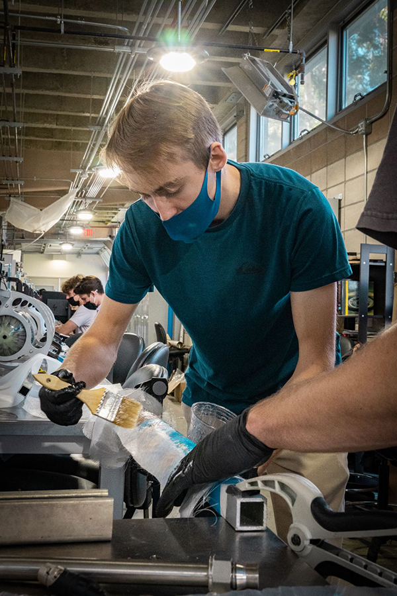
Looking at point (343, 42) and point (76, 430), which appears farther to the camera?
point (343, 42)

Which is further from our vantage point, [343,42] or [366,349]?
[343,42]

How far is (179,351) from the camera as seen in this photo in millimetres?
6383

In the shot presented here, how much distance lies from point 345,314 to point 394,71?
183 centimetres

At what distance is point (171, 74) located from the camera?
18.9 ft

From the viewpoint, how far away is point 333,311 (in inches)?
47.4

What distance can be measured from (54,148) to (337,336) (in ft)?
26.8

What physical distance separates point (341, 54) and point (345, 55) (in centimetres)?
4

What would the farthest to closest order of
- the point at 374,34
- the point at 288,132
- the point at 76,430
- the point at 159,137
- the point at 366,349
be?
the point at 288,132 → the point at 374,34 → the point at 76,430 → the point at 159,137 → the point at 366,349

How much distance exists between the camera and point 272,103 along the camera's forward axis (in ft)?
13.4

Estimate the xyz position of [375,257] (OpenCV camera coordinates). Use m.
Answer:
(1.36, -0.31, 3.97)

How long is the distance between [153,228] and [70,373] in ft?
1.46

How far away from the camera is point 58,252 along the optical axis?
17266mm

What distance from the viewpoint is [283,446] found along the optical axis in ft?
2.31

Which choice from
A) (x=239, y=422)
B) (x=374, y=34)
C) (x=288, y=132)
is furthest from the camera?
(x=288, y=132)

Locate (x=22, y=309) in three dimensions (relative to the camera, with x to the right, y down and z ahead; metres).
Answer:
(-0.89, 0.06, 2.61)

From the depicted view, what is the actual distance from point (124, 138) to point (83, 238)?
13.5m

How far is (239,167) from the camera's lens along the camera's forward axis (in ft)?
4.46

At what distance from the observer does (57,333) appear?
4.65 meters

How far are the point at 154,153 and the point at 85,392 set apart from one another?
566 mm

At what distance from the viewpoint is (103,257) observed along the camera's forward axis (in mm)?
16094

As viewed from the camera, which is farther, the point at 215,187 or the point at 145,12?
the point at 145,12

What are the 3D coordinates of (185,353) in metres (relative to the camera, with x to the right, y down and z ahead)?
(-0.17, 0.72, 6.70)
